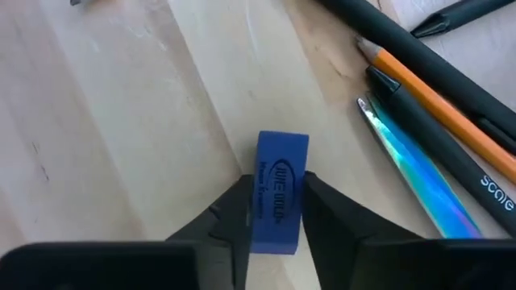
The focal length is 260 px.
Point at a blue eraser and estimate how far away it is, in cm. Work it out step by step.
Location: (280, 192)
Endpoints: (272, 254), (284, 132)
Span in pixels = sqrt((284 - 272)**2 + (254 - 132)**2) = 123 px
Physical span ~ 4.4 cm
Distance = focal length * physical span / span in pixels = 260 * 4.4 / 123 = 9.3 cm
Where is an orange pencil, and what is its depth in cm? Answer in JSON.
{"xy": [451, 109], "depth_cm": 10.9}
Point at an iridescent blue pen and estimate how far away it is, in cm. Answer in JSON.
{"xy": [419, 181], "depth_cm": 11.0}
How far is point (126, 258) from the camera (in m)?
0.035
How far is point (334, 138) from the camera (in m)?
0.111
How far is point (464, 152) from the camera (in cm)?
10.9
